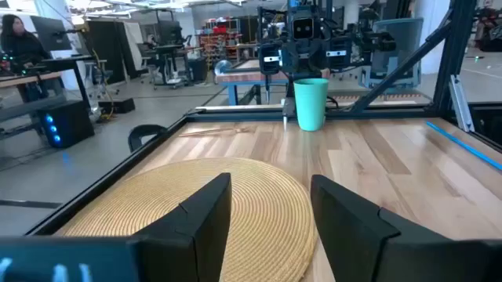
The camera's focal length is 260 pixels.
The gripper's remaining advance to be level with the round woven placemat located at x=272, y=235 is 17 cm.
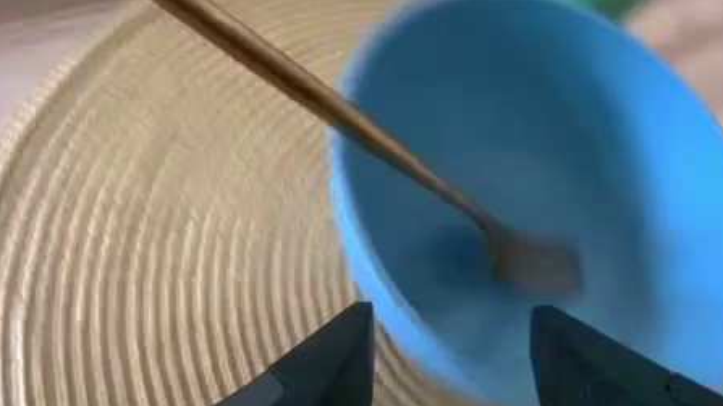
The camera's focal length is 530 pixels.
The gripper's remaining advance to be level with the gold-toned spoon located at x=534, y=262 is 9 cm.
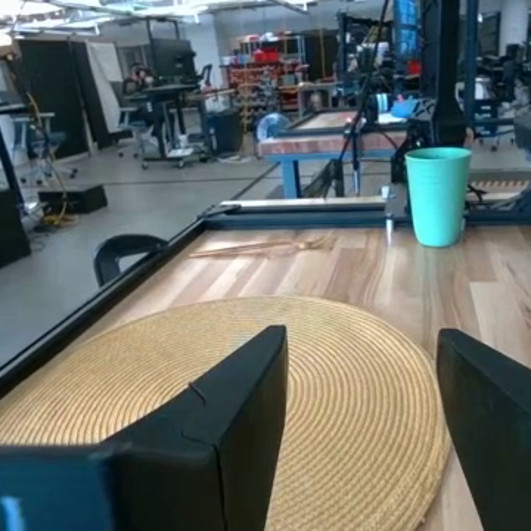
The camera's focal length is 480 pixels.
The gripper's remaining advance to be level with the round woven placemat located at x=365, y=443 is 17 cm.
